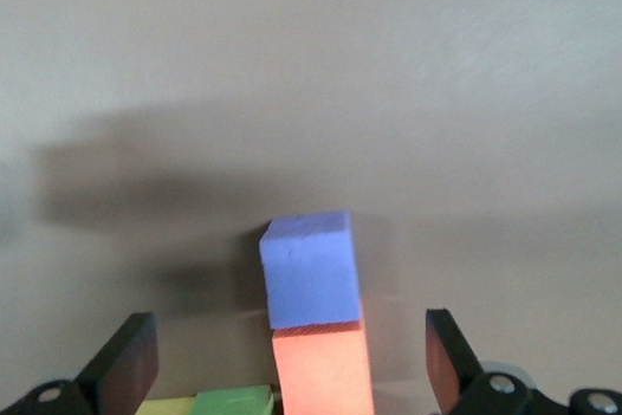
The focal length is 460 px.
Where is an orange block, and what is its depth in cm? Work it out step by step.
Location: (321, 373)
Opposite edges: (279, 378), (369, 369)
Size in pixels = √((369 − 279)² + (378 − 369)²) = 90 px
True size ≈ 5.7 cm
Depth = focal length × true size ÷ size in pixels = 460 × 5.7 ÷ 90 = 29.1 cm
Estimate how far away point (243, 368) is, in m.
0.357
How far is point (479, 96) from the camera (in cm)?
33.5
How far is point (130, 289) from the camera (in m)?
0.359
